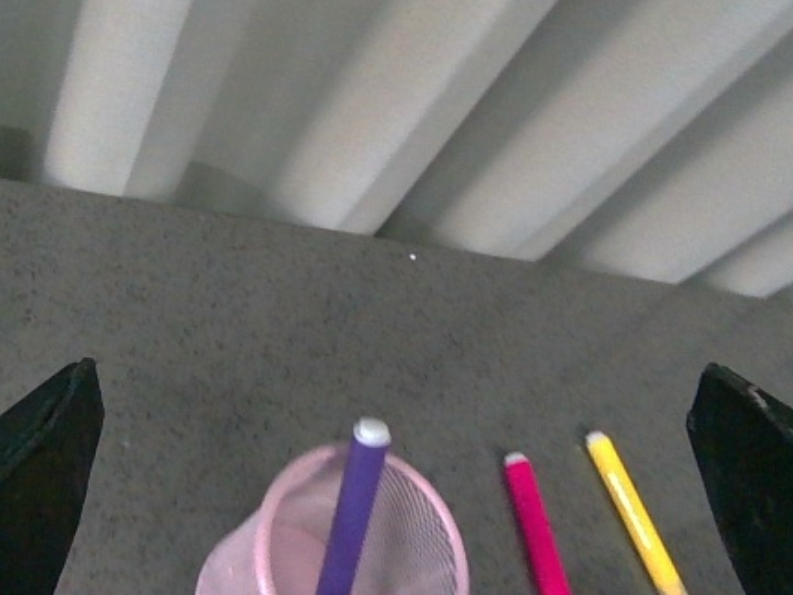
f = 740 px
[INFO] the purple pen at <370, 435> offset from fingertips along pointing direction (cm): 13
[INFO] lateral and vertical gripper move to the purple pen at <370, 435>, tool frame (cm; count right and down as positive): (1, 14)
